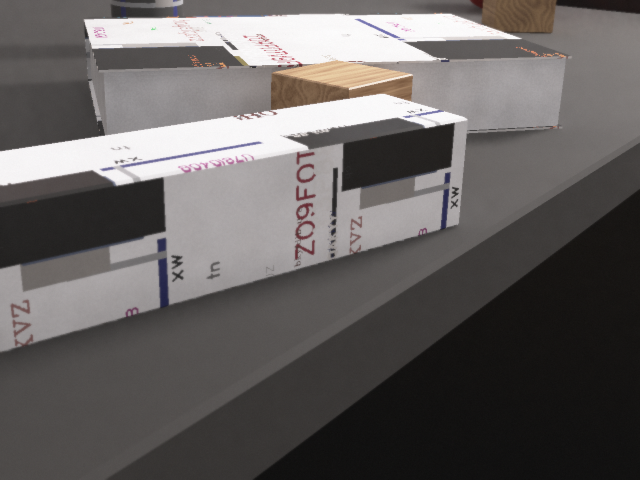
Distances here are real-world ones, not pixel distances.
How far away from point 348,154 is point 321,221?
2.1cm

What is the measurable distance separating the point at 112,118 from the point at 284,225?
144 mm

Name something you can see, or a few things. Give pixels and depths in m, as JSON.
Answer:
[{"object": "book", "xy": [247, 49], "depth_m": 0.411}]

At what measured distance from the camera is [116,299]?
0.229m

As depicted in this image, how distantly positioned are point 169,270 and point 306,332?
40 millimetres

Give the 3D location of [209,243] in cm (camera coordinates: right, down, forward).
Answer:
(-3.0, 0.1, 24.2)

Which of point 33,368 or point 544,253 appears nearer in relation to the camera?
point 33,368

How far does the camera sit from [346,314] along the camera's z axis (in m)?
0.239

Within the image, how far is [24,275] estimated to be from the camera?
0.212 m

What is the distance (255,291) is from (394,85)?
12.4cm

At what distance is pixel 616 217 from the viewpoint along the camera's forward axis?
3.185 feet

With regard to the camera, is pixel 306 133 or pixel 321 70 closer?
pixel 306 133

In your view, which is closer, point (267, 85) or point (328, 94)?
point (328, 94)

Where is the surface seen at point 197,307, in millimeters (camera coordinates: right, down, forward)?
(-33, 18, 241)

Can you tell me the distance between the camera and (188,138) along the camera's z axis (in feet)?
0.844

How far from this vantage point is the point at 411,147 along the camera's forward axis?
27.7 centimetres

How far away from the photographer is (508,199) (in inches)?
12.99

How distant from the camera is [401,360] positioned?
0.268 meters
